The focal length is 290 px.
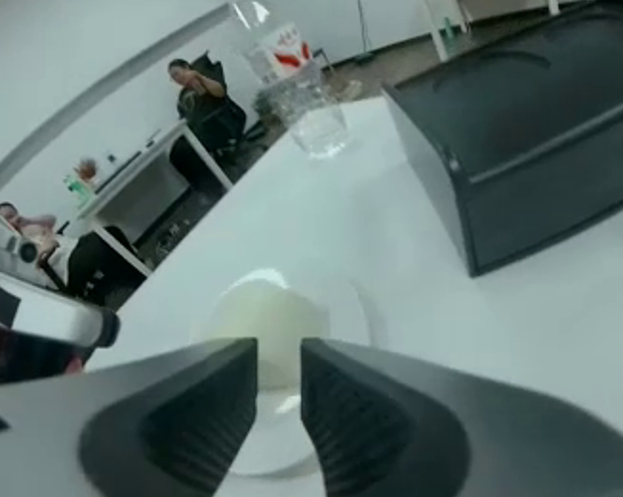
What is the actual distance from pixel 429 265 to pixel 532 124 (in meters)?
0.103

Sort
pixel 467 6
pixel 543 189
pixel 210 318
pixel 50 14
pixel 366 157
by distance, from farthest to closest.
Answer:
pixel 467 6, pixel 50 14, pixel 366 157, pixel 210 318, pixel 543 189

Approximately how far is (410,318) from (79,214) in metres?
1.985

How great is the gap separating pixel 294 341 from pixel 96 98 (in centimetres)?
293.3

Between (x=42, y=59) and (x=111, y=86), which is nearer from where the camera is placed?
(x=42, y=59)

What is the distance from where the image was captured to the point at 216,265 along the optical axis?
0.305 m

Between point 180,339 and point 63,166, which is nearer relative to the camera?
point 180,339

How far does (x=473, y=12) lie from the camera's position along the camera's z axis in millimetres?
2133

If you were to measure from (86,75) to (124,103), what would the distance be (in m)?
0.445

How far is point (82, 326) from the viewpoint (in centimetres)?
14.1

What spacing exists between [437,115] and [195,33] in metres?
3.412

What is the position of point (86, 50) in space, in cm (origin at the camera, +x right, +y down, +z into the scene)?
(-196.9, -169.8, 169.8)

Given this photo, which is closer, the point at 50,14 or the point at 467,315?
the point at 467,315

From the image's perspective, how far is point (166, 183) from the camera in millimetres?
2587

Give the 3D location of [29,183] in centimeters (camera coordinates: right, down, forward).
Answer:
(-236.1, -45.9, 171.6)

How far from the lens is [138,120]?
226.6 cm

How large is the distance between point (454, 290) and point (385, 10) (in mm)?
3637

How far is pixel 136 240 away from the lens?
2.486m

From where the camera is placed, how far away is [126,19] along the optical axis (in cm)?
184.4

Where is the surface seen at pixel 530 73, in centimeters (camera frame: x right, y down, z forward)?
(14.4, -10.4, 14.2)

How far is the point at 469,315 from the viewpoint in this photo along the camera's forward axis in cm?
15.4

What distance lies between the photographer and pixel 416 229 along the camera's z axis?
0.684 feet

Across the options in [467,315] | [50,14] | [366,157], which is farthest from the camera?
[50,14]
